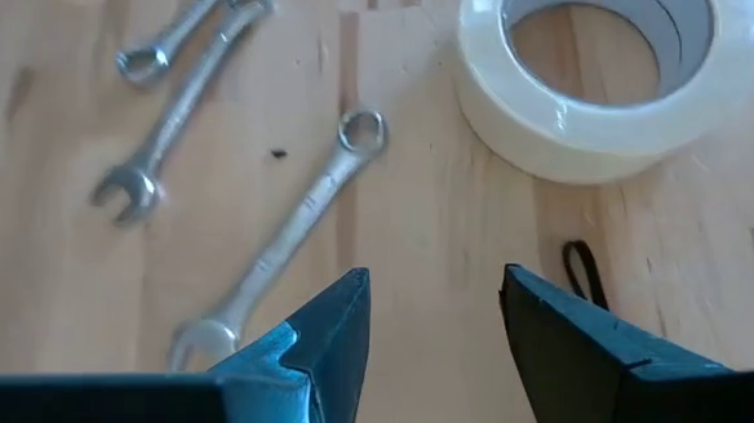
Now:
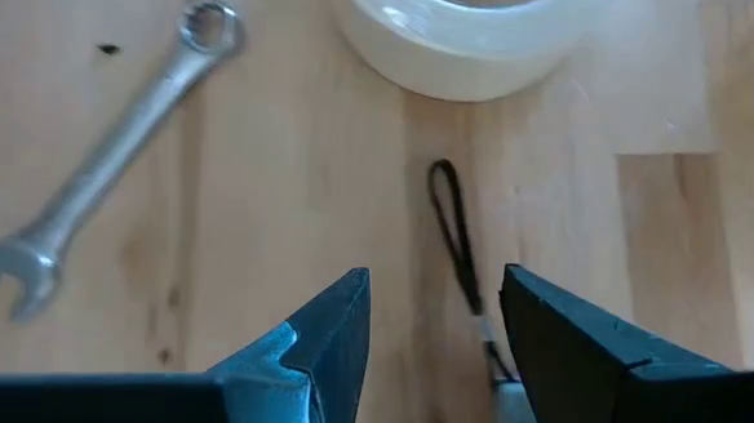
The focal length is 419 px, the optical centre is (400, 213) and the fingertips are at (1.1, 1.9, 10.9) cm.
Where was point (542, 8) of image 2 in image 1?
[669, 105]
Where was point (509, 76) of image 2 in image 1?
[632, 161]
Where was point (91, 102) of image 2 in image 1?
[263, 198]
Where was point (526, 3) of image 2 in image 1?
[653, 102]
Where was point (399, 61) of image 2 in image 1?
[531, 153]
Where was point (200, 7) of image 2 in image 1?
[354, 115]
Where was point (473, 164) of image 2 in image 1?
[604, 242]
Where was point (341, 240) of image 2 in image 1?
[481, 316]
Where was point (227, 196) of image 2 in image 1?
[379, 277]
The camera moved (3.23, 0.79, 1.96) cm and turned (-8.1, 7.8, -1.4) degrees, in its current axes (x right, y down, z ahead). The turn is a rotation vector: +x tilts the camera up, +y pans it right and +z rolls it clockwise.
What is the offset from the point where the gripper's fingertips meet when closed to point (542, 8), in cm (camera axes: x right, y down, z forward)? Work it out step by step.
Match in image 1: (669, 105)
Lens distortion: small
Without the rotation = (669, 105) rotated by (8.1, -7.8, 1.4) degrees = (607, 56)
Disparity in x = 607 − 542 = 65 px
Pixels from centre = 607 − 400 = 207 px
Depth = (focal length × move right − pixels from centre × move ahead) ÷ disparity = (419 × 3.23 − 207 × 1.96) ÷ 65 = (1353.37 − 405.72) ÷ 65 = 947.65 ÷ 65 = 14.6 cm
Right of the camera = (x − centre x) × depth ÷ focal length = (542 − 400) × 14.6 ÷ 419 = 4.9 cm
Down from the camera = (y − centre y) × depth ÷ focal length = (8 − 213) × 14.6 ÷ 419 = -7.1 cm
From the fingertips = (right, down, depth) − fingertips = (4.9, -7.1, 14.6) − (1.1, 1.9, 10.9) = (3.8, -9.0, 3.7) cm
Would closing now pinch that exact spot? no
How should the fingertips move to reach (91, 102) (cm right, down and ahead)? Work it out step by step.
Match in image 1: (263, 198)
Lens distortion: small
Without the rotation = (263, 198) rotated by (8.1, -7.8, 1.4) degrees = (195, 131)
Disparity in x = 195 − 91 = 104 px
Pixels from centre = 195 − 400 = -205 px
Depth = (focal length × move right − pixels from centre × move ahead) ÷ disparity = (419 × 3.23 − (-205) × 1.96) ÷ 104 = (1353.37 − (-401.8)) ÷ 104 = 1755.17 ÷ 104 = 16.9 cm
Right of the camera ≈ -12.7 cm
Down from the camera ≈ -4.5 cm
From the fingertips = (right, down, depth) − fingertips = (-12.7, -4.5, 16.9) − (1.1, 1.9, 10.9) = (-13.8, -6.4, 6.0) cm
Would closing now pinch that exact spot? no
